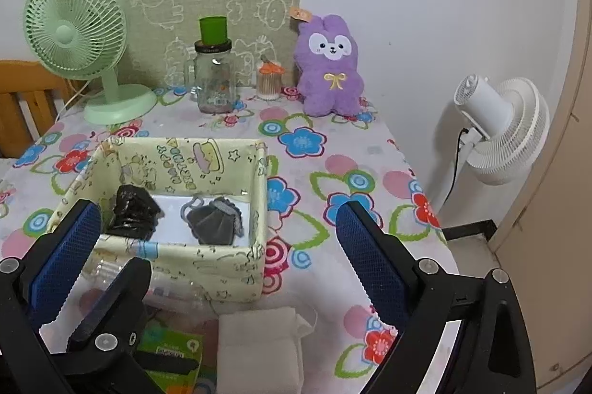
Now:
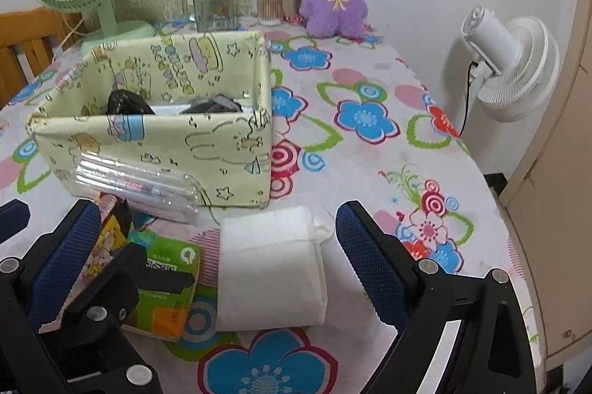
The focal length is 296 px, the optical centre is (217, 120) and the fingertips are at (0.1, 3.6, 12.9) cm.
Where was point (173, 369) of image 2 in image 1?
out of view
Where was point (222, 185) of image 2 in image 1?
[222, 289]
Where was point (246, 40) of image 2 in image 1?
[247, 147]
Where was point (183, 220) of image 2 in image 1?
[188, 313]
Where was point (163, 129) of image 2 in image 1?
[174, 256]
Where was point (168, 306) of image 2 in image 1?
[178, 384]
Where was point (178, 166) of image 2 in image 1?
[185, 276]
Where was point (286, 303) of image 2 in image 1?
[270, 383]
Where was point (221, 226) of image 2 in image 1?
[219, 320]
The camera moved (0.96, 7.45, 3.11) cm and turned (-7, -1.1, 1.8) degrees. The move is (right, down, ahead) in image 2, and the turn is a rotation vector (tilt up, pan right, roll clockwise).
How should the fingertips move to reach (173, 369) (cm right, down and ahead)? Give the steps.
In image 1: out of view, so can't triangulate
Depth by eye ≈ 13.9 cm
Right of the camera ≈ -2.9 cm
Down from the camera ≈ 16.2 cm
From the fingertips = (right, down, depth) - fingertips = (-2.9, 16.2, 13.9) - (0.1, 3.6, 12.9) = (-3.0, 12.6, 1.0) cm
Between the fingers? no
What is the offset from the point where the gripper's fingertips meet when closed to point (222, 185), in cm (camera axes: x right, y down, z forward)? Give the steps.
In image 1: (222, 289)
Lens distortion: too large to triangulate
Depth by eye ≈ 22.5 cm
Right of the camera = (x - centre x) · depth / focal length = (222 - 217) · 22.5 / 296 = 0.4 cm
Down from the camera = (y - centre y) · depth / focal length = (185 - 120) · 22.5 / 296 = 4.9 cm
From the fingertips = (right, down, depth) - fingertips = (0.4, 4.9, 22.5) - (0.1, 3.6, 12.9) = (0.3, 1.3, 9.6) cm
Between the fingers? no
